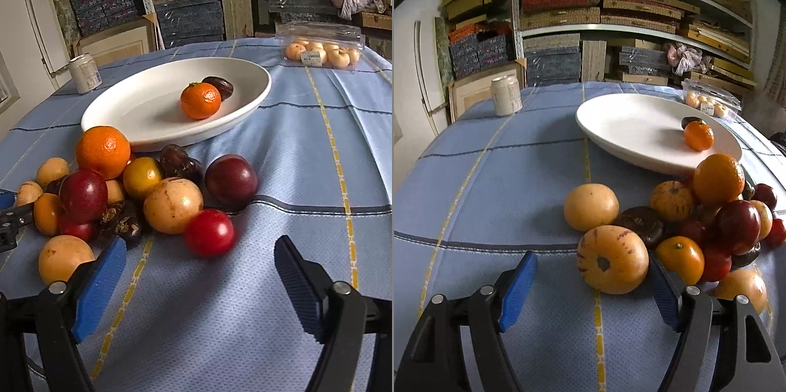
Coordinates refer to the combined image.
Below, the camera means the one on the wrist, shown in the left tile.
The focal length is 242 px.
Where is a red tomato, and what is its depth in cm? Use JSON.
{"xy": [209, 232], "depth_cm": 14.8}
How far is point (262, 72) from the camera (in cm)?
29.7
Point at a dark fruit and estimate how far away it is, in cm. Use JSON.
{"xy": [219, 86], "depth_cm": 28.0}
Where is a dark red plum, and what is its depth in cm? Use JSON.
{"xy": [230, 180], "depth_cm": 17.1}
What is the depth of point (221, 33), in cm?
122.1
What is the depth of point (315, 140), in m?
0.227
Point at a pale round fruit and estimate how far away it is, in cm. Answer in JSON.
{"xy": [172, 204], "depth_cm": 16.4}
